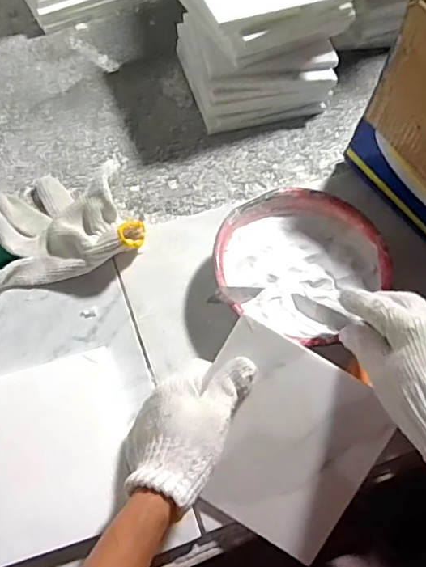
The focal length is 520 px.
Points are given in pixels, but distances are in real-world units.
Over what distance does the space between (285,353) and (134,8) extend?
0.563m

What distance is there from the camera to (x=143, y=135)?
63.4 centimetres

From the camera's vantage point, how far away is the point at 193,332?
1.677 ft

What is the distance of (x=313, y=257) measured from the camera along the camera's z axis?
51.4 cm

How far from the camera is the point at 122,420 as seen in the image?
470 mm

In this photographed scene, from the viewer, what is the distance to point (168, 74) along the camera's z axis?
0.688 m

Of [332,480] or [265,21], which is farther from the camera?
[265,21]

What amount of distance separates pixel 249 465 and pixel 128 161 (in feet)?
1.227

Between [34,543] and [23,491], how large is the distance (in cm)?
4.3

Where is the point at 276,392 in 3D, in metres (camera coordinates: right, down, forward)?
(0.053, 0.091, 0.425)

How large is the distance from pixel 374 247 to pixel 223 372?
0.209 m

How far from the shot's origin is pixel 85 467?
1.480ft

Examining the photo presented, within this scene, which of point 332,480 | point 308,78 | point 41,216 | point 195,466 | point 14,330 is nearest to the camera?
point 195,466

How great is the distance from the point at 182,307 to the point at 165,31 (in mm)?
420

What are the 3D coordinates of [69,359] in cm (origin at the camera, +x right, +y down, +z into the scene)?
(-13.3, 7.1, 47.6)

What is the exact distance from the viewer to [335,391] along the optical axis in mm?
419

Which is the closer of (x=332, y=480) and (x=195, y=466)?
(x=195, y=466)

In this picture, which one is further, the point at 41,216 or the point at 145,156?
the point at 145,156

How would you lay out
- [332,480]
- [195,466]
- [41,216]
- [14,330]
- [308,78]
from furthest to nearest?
[308,78], [41,216], [14,330], [332,480], [195,466]

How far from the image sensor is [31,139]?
0.623 m

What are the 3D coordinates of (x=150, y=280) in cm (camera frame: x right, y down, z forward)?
(-6.5, -0.3, 53.2)

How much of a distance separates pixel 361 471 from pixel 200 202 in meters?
0.333

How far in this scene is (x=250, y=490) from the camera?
1.376ft
